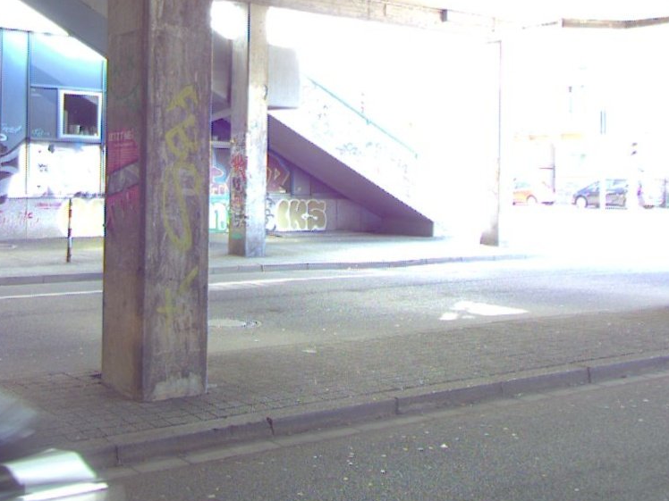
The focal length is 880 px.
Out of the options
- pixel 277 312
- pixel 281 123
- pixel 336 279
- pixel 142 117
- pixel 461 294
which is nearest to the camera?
pixel 142 117

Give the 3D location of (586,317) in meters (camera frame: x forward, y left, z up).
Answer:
(9.19, -2.31, -0.59)

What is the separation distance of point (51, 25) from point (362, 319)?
10803 mm

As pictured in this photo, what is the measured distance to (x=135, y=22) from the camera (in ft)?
16.4

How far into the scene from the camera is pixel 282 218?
842 inches

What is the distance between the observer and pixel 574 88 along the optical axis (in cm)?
5668

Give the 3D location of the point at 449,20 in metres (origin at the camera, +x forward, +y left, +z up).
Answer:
(19.45, -2.39, 4.77)

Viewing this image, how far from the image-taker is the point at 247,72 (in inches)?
622

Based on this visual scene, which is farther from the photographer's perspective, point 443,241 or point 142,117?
point 443,241

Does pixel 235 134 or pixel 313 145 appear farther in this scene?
pixel 313 145

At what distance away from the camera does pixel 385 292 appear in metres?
11.2

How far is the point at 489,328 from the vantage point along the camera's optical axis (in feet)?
26.7

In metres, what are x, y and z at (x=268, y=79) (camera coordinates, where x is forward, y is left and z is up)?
(16.90, 1.26, 3.15)

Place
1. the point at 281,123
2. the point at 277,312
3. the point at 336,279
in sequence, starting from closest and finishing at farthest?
1. the point at 277,312
2. the point at 336,279
3. the point at 281,123

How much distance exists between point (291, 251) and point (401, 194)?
5.91 meters

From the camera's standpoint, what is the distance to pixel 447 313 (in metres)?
9.71

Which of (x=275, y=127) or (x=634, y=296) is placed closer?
(x=634, y=296)

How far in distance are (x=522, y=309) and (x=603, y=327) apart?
95 centimetres

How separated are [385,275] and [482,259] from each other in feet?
12.2

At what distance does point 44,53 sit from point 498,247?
33.0ft

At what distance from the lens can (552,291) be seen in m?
11.9

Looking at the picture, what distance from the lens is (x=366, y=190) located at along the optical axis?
21.9 metres

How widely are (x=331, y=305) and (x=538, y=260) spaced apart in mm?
7543
